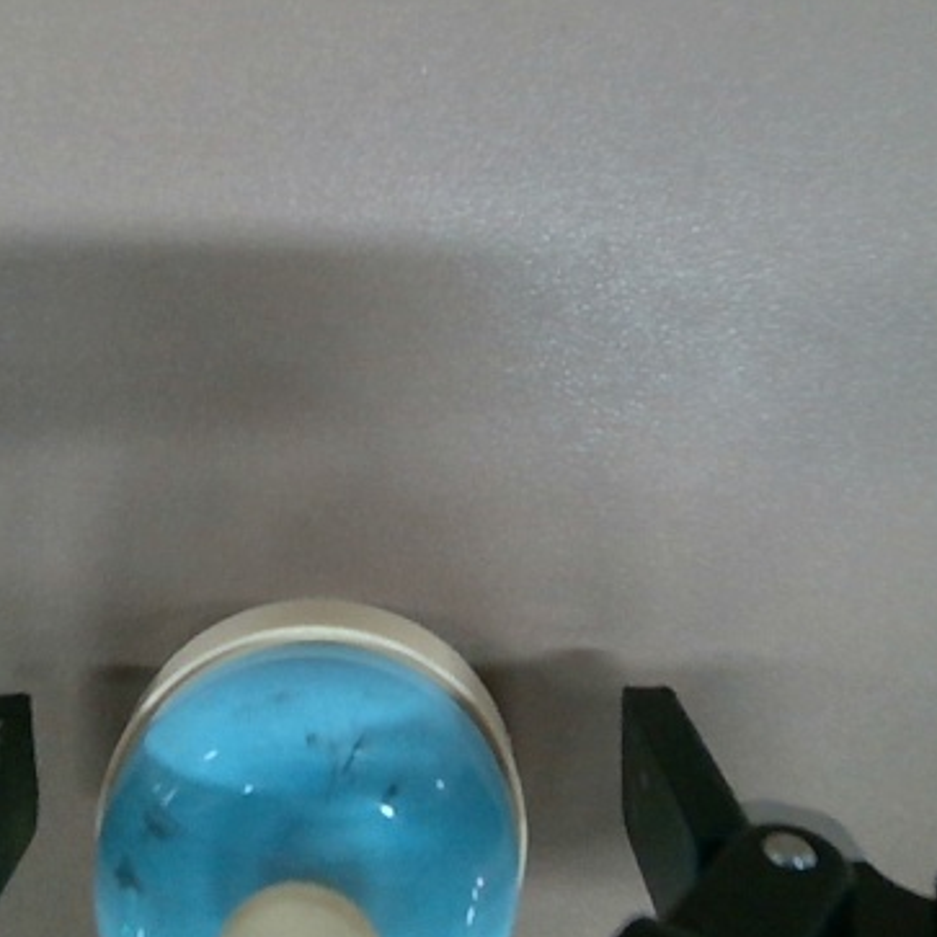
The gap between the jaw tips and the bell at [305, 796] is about 4 cm.
